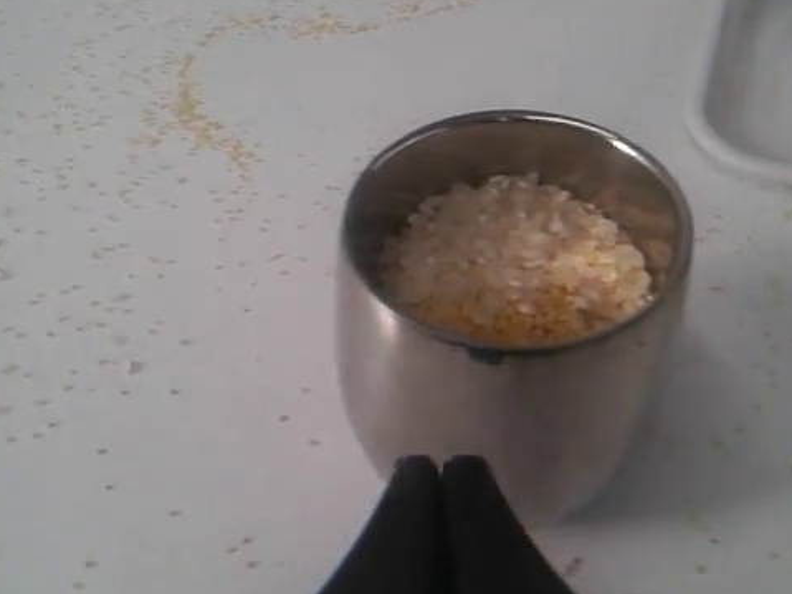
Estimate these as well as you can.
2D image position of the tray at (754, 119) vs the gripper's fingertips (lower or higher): higher
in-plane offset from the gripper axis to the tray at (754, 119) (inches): right: 4.6, up: 1.1
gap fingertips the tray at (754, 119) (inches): 9.2
